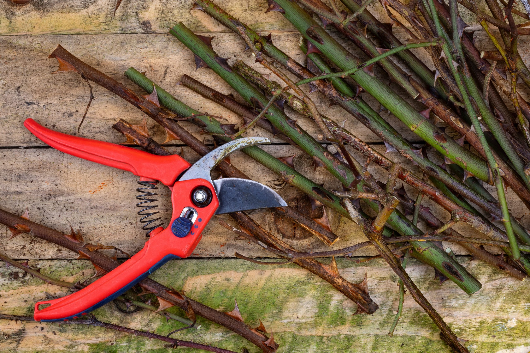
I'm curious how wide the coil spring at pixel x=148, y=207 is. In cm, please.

1.6 centimeters

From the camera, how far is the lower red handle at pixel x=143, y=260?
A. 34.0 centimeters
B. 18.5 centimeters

A

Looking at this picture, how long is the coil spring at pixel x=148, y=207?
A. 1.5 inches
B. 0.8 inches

A

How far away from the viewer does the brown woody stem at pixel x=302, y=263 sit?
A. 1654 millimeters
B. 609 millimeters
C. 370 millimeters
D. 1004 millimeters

C

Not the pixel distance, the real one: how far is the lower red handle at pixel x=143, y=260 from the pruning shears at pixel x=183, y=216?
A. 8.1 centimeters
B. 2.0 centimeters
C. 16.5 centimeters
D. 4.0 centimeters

D

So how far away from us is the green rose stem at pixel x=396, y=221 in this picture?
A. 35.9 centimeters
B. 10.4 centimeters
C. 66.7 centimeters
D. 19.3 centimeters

A

